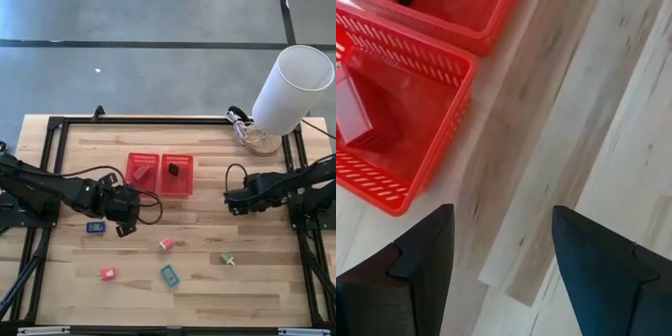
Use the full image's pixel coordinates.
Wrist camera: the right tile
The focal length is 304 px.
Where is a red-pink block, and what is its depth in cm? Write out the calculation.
Position in the image: (348, 104)
Edges: (342, 65), (379, 151)
Span in the image = √((379 − 342)² + (151 − 65)²) = 94 px
True span ≈ 7.0 cm
Distance = focal length × true span ÷ span in the image = 304 × 7.0 ÷ 94 = 22.6 cm
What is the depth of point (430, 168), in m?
0.228
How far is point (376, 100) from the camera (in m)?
0.245
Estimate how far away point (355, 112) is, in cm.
21.5
